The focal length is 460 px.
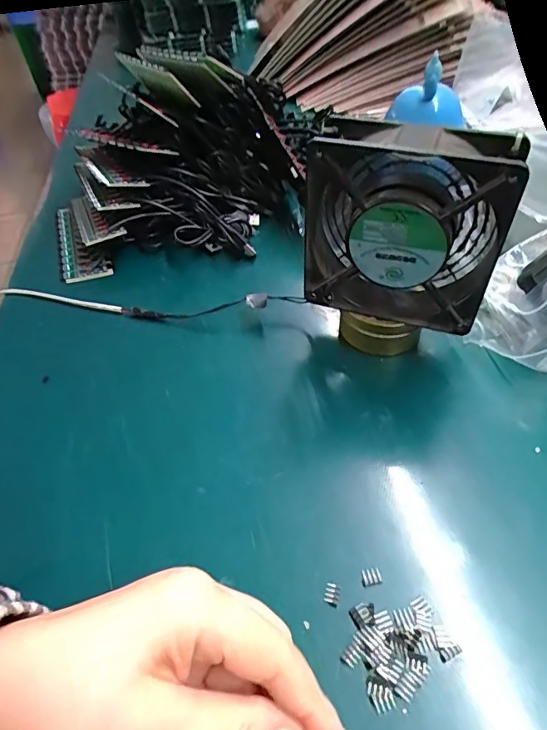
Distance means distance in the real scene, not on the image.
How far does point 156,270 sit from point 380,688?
373 millimetres

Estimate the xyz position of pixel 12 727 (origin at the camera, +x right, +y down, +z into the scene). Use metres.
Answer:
(-0.078, 0.109, 0.139)

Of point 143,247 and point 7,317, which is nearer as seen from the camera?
point 7,317

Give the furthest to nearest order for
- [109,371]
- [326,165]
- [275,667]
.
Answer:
[109,371] > [326,165] > [275,667]

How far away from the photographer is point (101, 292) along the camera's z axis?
43.5 centimetres

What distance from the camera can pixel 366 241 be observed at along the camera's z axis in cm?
29.5

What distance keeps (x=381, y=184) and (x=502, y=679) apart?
0.896 ft

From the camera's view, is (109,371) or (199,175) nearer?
(109,371)

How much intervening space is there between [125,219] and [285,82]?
1.438ft

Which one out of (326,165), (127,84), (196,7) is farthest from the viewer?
(196,7)

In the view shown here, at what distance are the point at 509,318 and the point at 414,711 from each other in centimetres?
27.8

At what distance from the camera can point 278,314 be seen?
0.38m

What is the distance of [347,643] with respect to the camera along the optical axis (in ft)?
0.74

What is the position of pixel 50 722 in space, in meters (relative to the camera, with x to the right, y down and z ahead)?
(-0.067, 0.107, 0.139)

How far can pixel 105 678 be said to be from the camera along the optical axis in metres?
0.15

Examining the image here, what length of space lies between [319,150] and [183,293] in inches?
8.93

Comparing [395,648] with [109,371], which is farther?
[109,371]

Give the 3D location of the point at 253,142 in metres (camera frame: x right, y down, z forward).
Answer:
(-0.023, -0.252, 0.526)

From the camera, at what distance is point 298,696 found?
17.2 centimetres

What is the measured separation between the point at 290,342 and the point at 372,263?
10.0 centimetres

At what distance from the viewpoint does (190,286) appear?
0.46 metres

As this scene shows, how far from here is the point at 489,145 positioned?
26.6 centimetres

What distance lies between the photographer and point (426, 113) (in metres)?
0.38
